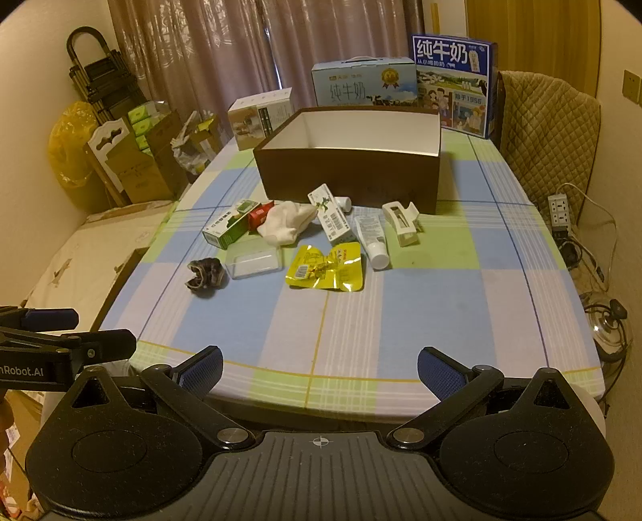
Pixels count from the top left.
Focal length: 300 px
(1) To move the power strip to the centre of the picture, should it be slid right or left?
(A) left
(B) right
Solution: A
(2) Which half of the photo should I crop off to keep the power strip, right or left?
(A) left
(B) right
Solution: A
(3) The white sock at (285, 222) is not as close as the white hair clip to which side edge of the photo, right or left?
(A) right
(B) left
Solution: A
